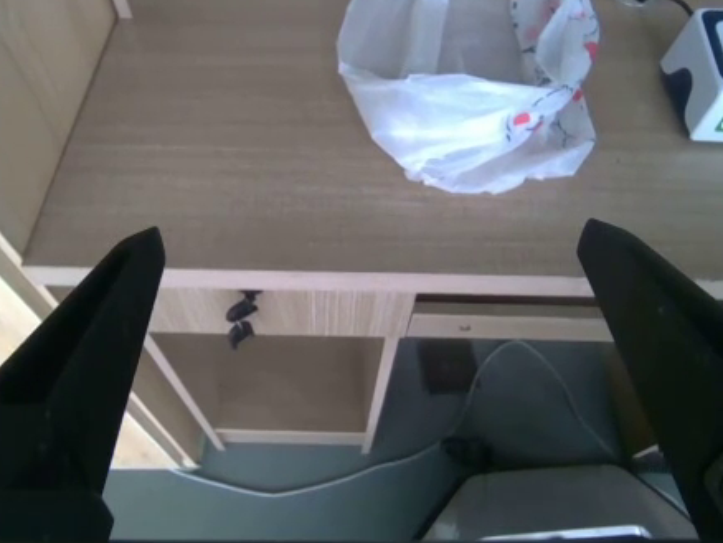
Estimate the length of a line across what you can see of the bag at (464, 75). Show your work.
Physical size ~ 20.9 cm
Edge pixels: (342, 75), (585, 75)
Size in pixels = 585 - 342 = 243 px
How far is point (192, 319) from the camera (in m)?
0.517
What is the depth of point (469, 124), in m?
0.416
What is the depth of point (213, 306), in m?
0.491
